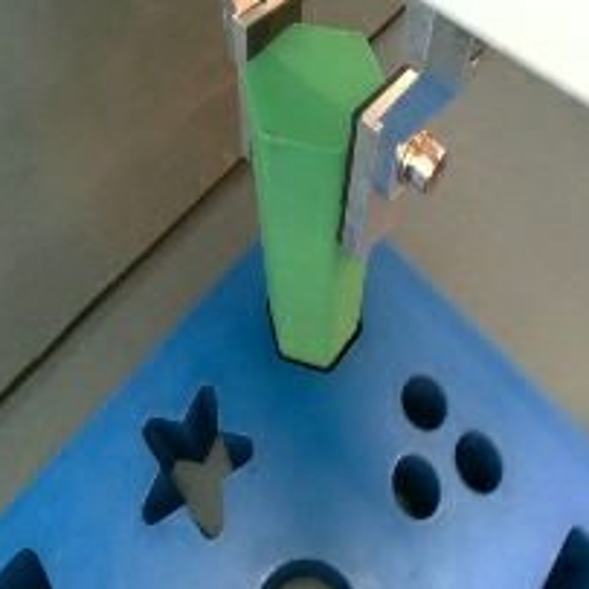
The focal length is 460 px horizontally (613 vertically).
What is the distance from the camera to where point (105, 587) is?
16.7 centimetres

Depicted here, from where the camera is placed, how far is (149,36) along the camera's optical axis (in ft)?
0.86

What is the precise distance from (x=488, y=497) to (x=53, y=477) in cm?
17.3

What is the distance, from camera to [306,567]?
18.1 cm

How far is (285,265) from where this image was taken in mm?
155

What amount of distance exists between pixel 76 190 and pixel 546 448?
251 mm

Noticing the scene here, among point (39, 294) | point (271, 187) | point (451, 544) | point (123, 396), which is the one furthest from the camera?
point (39, 294)

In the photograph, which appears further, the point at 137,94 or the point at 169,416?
the point at 137,94

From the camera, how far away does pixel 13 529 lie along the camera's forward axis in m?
0.17

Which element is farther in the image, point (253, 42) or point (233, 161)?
point (233, 161)

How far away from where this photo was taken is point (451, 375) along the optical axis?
0.20 metres

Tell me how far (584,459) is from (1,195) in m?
0.29

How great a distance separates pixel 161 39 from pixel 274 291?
6.59 inches

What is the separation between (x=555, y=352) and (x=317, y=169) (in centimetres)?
19.8

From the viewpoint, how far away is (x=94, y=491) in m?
0.18

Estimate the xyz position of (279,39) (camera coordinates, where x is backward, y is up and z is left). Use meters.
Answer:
(-0.139, 0.060, 0.005)

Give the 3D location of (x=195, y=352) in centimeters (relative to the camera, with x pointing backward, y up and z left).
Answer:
(-20.4, -1.9, 4.4)

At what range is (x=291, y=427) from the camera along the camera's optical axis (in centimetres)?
19.0

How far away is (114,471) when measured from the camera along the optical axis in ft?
0.60

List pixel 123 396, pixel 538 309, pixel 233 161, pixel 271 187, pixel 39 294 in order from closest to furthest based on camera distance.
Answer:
pixel 271 187 < pixel 123 396 < pixel 39 294 < pixel 538 309 < pixel 233 161

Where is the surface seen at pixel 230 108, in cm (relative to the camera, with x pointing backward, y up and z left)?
(-30.1, 9.3, 4.3)

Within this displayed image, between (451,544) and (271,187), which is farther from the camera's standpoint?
(451,544)

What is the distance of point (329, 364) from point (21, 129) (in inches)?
7.30
